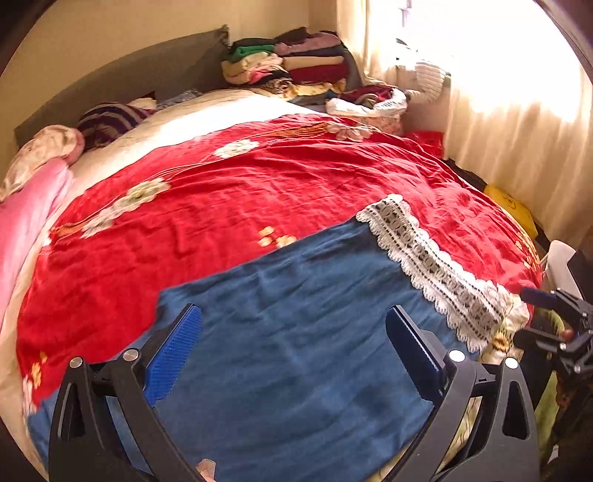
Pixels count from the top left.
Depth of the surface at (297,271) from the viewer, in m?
0.213 m.
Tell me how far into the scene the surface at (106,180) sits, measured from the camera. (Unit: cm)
43.6 cm.
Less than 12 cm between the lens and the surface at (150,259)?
Nope.
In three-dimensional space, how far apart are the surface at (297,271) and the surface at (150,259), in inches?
7.3 in.
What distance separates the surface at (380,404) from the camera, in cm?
13.4 cm.
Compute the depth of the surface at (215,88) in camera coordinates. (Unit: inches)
58.2 in.
